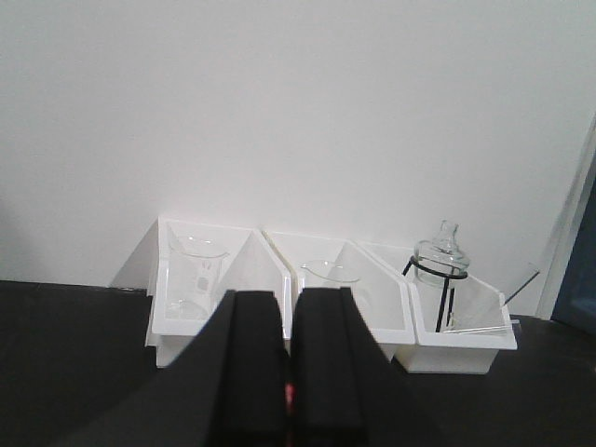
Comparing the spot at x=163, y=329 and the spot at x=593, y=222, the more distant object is the spot at x=593, y=222.
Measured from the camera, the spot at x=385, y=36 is 701mm away.
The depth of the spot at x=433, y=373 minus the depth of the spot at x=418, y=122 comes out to -143mm.
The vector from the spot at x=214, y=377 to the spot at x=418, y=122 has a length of 729mm.
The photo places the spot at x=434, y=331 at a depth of 619mm.
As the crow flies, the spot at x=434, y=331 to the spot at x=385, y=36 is 435mm.
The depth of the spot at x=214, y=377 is 79mm.
